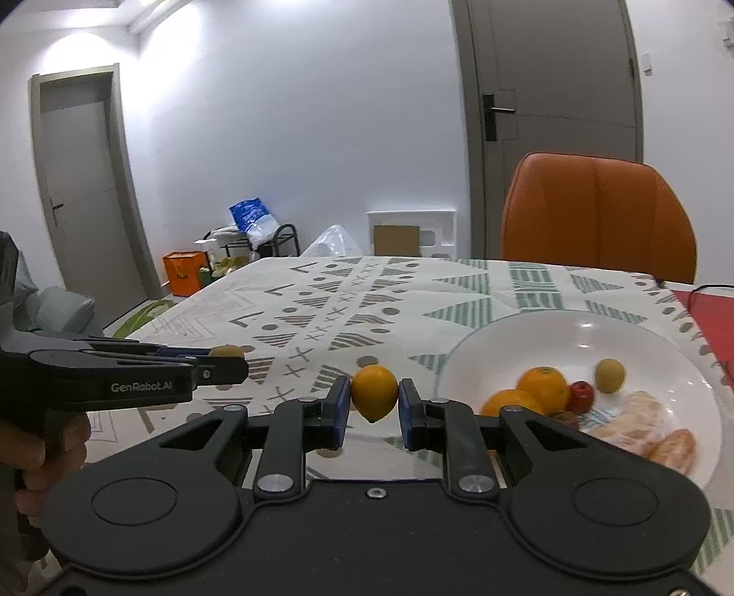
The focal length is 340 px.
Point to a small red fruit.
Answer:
(581,395)

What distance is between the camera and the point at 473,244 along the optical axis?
1.65 meters

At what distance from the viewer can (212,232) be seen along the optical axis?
187.4 cm

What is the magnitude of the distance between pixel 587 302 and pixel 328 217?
5.493 ft

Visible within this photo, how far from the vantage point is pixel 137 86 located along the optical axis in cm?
178.9

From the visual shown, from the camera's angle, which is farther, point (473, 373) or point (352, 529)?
point (473, 373)

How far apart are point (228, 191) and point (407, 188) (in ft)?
3.89

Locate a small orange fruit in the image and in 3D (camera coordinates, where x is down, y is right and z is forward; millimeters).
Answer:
(374, 393), at (34, -1, 128)

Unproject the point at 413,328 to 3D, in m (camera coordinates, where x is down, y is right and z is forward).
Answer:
(0.025, 0.036, 0.335)

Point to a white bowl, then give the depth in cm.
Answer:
(642, 334), 21.7 cm

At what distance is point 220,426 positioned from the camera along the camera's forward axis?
0.248 ft

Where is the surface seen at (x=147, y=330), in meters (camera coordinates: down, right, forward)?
(0.038, -0.314, 0.391)

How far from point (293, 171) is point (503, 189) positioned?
113.5 centimetres

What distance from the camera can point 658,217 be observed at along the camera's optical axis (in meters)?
0.54

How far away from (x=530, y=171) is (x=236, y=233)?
1.74 metres

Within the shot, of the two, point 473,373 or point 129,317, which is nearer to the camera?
point 473,373

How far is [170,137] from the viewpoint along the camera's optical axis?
195.9cm

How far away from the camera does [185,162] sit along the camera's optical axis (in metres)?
2.01

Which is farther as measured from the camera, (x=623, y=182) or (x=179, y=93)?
(x=179, y=93)

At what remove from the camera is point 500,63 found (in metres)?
1.21

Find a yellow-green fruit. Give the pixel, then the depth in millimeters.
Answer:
(608,375), 208 millimeters
